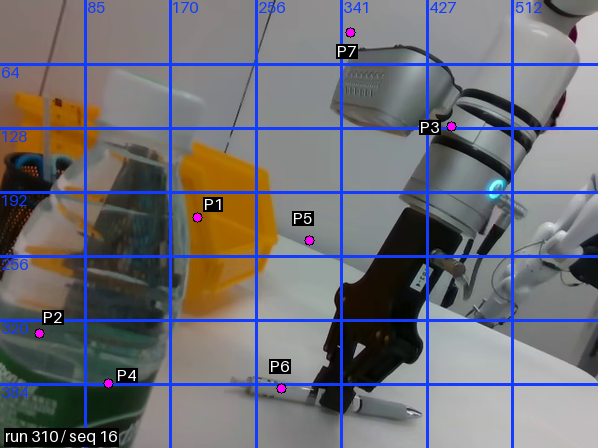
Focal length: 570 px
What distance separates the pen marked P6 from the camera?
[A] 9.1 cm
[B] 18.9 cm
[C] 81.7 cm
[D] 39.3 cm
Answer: [D] 39.3 cm
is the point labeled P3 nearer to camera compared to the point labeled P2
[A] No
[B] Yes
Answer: [A] No
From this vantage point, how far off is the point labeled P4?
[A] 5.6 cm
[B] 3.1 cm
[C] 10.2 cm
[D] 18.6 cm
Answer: [D] 18.6 cm
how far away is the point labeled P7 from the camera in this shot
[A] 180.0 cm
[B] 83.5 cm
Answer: [B] 83.5 cm
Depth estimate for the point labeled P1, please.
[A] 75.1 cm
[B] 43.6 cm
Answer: [B] 43.6 cm
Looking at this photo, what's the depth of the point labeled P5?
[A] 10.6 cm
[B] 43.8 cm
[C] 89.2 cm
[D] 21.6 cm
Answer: [C] 89.2 cm
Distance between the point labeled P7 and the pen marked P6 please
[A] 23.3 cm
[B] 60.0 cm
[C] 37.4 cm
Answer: [B] 60.0 cm
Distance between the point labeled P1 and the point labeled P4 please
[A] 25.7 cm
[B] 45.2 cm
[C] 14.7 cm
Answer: [A] 25.7 cm
